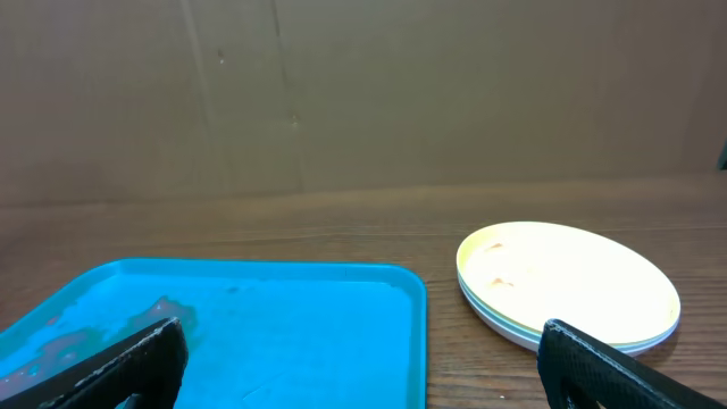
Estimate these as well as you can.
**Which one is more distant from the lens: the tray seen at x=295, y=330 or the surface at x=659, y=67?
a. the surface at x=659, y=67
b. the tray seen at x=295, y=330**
a

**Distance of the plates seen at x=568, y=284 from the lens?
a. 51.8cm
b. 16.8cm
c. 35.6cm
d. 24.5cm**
c

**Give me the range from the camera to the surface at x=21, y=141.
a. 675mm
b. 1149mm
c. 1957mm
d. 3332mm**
a

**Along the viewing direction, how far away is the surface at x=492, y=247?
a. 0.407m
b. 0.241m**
a

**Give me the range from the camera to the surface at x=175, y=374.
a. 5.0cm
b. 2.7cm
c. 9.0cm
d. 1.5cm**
c

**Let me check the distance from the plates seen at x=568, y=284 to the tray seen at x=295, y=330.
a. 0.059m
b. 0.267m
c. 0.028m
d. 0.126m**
b

